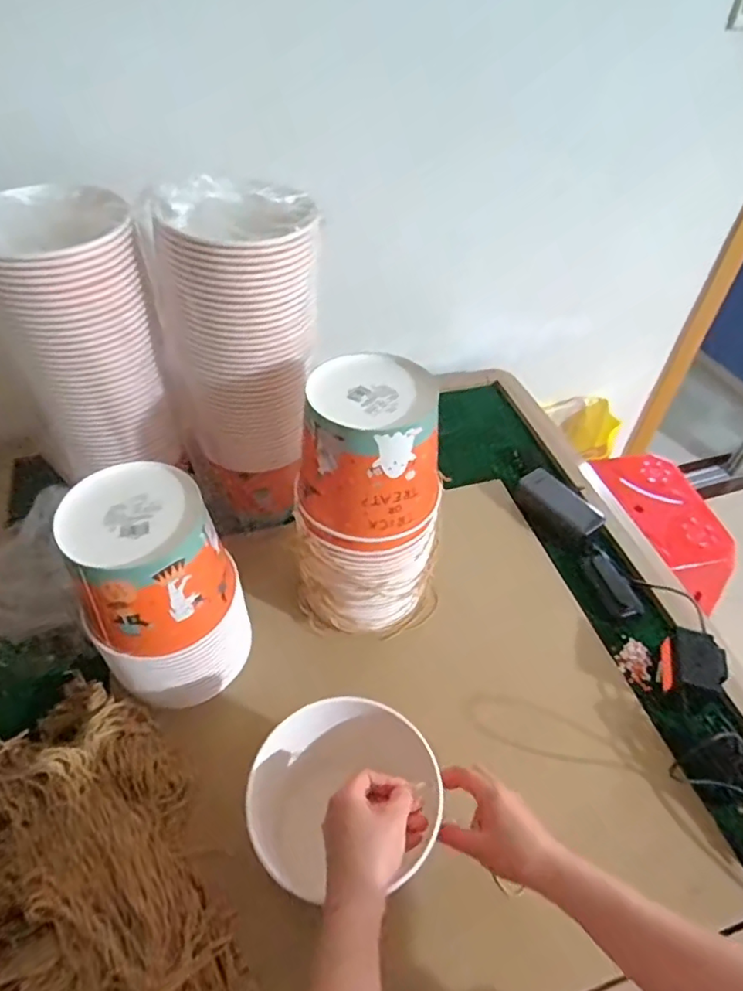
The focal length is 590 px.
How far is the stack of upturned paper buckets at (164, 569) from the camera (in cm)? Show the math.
Edge pixels: (115, 465), (197, 705)
True size ≈ 27.1 cm
Size in the image = √((197 - 115)² + (705 - 465)²) = 254 px
Distance from the camera = focal length · true size / size in the image = 590 · 27.1 / 254 = 62.9 cm
